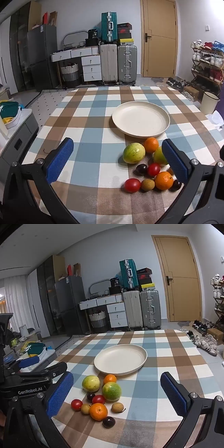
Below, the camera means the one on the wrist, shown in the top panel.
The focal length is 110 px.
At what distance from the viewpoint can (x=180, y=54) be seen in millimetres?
1911

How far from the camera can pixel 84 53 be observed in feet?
5.329

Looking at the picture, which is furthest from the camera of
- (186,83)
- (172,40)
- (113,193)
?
(172,40)

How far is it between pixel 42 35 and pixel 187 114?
2396 mm

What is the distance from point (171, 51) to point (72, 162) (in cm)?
276.1

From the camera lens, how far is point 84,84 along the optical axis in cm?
201.3

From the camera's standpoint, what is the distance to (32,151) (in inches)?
9.76

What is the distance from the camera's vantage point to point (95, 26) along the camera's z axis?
1.650 metres

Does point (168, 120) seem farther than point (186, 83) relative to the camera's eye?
No

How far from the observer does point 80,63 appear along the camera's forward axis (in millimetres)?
1915

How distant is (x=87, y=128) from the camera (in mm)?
344

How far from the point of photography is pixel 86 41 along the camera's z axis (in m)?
1.564

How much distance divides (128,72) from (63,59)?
3.982 ft

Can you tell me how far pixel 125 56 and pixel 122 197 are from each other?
186.2 centimetres

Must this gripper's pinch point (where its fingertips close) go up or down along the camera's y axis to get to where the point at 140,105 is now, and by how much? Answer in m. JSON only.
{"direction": "up", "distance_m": 0.056}

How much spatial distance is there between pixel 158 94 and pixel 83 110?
1.322ft

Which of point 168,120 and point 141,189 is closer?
point 141,189

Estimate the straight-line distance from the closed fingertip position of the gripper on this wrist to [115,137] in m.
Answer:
0.180

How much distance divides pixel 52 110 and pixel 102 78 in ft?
3.483

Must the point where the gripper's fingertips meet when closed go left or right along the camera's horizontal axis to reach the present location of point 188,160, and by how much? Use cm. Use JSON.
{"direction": "right", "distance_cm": 5.7}

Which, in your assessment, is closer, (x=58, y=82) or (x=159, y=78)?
(x=58, y=82)

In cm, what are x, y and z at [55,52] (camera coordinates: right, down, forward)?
(-115.2, -118.4, 166.9)

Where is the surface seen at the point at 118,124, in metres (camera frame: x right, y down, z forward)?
(0.019, 0.041, 0.340)

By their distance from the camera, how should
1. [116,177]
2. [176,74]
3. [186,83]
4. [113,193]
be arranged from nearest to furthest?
[113,193] < [116,177] < [186,83] < [176,74]

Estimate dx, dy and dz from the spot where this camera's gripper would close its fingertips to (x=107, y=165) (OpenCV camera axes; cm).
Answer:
(-1.7, 9.7, 9.8)

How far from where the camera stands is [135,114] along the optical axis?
1.278ft

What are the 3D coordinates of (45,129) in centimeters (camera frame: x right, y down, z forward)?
(-24.8, 6.8, 33.5)
